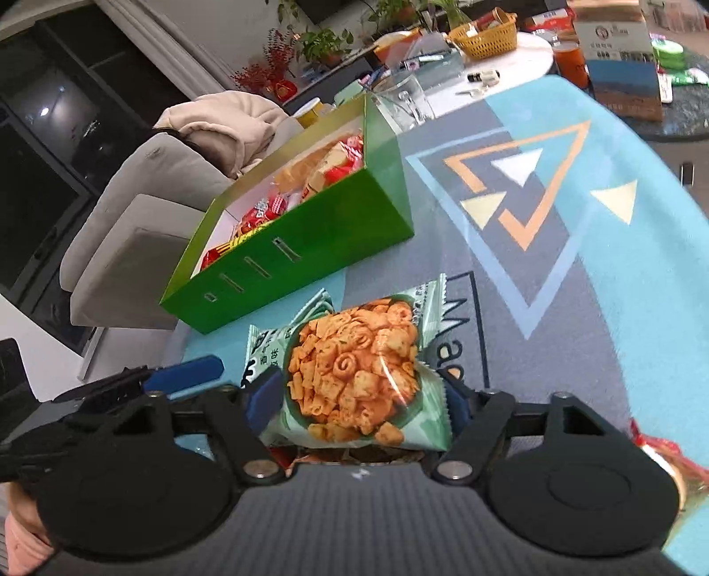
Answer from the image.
pale green snack packet position in the image: (354, 367)
3D dist the patterned worktop near (576, 265) to the point at (266, 153) (centimetres): 81.8
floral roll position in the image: Can't see any floral roll.
